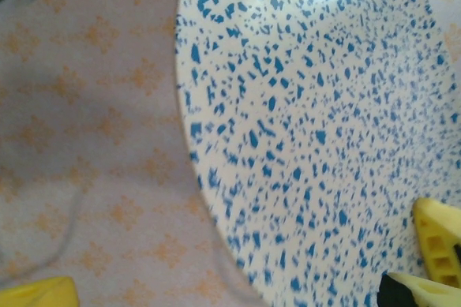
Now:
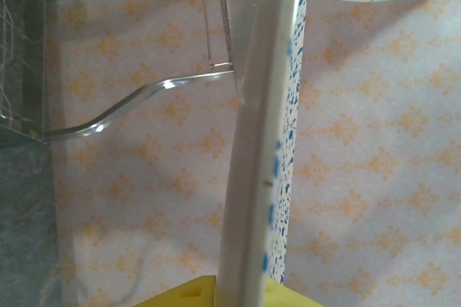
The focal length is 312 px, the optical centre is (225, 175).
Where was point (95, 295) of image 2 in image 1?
[13, 259]
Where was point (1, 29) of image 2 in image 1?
out of view
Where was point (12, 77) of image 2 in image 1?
out of view
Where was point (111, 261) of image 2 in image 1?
[30, 220]
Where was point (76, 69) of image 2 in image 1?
out of view
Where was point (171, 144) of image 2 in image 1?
[95, 77]
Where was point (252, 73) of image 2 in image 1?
moved
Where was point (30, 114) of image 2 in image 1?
out of view
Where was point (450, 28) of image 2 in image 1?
out of view
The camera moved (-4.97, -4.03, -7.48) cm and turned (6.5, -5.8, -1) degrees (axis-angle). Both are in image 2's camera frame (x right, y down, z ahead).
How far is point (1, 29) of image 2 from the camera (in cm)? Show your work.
Same point in image 1: out of view, so can't triangulate
Depth ≈ 39.5 cm
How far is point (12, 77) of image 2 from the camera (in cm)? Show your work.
Same point in image 1: out of view, so can't triangulate
Depth ≈ 40.6 cm
